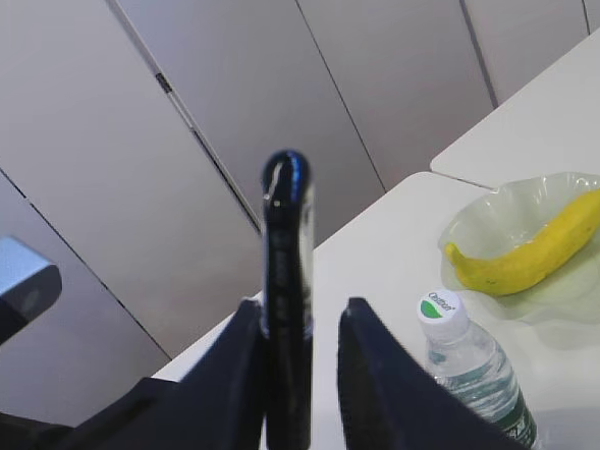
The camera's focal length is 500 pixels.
Operator: Is point column 274, row 17 in excess of 600 millimeters from the lens?
Options: No | Yes
Robot: Yes
Operator: The banana at column 532, row 252 is how far from the camera?
Options: 2219 millimeters | 268 millimeters | 542 millimeters | 1096 millimeters
Robot: 542 millimeters
Operator: Based on this photo, what's the distance between the banana at column 532, row 252 and the plate at column 506, row 192?
Options: 102 millimeters | 153 millimeters
Robot: 102 millimeters
Operator: Find how much deeper point column 75, row 81 is than the plate at column 506, row 192 in this image.
Options: 482 millimeters | 129 millimeters | 311 millimeters | 200 millimeters
Robot: 482 millimeters
Operator: I need to know if point column 440, row 433 is closer than 30 millimeters to the camera.
Options: No | Yes
Robot: No
Operator: Tell me which of point column 476, row 9 and point column 134, row 62 sits nearer to the lens.
Options: point column 476, row 9 | point column 134, row 62
Robot: point column 134, row 62
